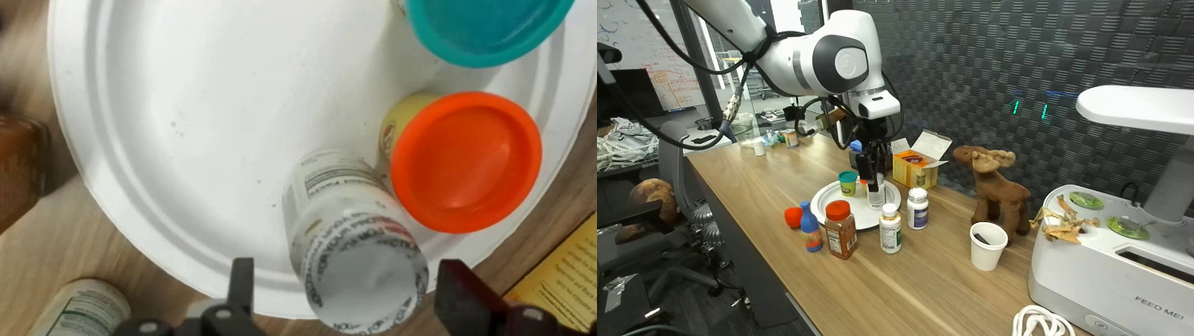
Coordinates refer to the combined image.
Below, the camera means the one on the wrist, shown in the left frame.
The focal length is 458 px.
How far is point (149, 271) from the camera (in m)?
0.241
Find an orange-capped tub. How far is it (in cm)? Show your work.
Location: (464, 163)
Endpoints: (458, 92), (463, 233)
Span in the image = sqrt((463 - 458)^2 + (233 - 92)^2) = 141 px
Physical span: about 5.0 cm
Depth = focal length * physical span / span in the image = 458 * 5.0 / 141 = 16.2 cm
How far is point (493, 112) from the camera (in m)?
0.154
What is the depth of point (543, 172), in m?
0.197
